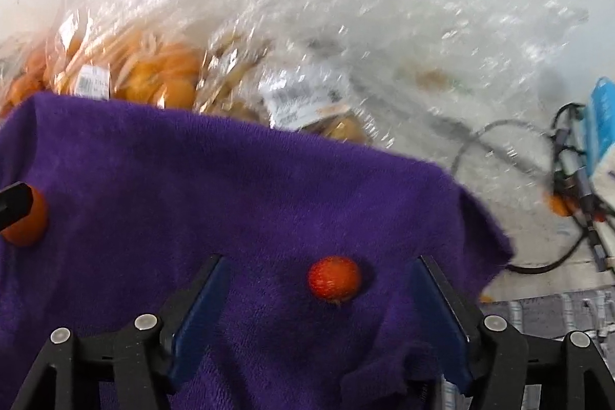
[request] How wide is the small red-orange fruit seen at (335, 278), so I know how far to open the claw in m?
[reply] 0.024
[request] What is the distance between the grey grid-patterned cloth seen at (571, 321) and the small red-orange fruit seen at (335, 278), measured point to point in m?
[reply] 0.151
